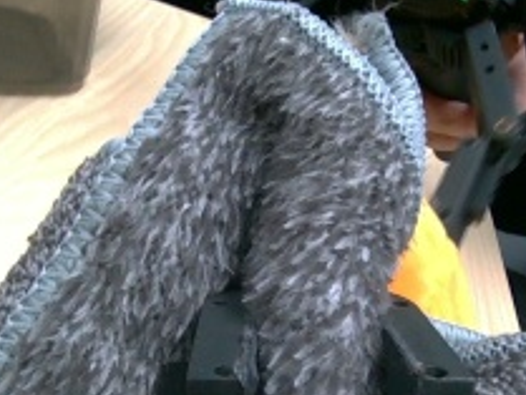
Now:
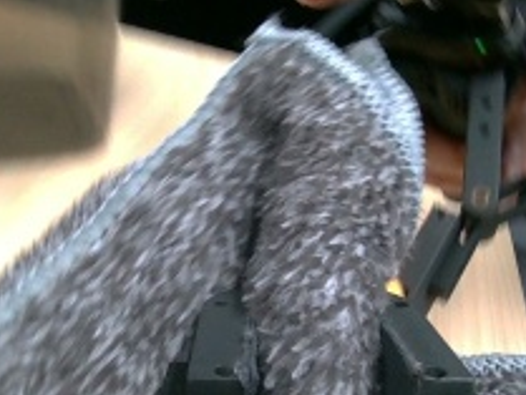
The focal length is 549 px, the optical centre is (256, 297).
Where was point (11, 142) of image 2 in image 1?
out of view
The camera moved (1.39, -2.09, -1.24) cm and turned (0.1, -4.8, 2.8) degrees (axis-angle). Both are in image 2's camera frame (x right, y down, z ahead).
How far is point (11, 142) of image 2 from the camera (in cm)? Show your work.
Same point in image 1: out of view, so can't triangulate
Depth by eye ≈ 31.2 cm
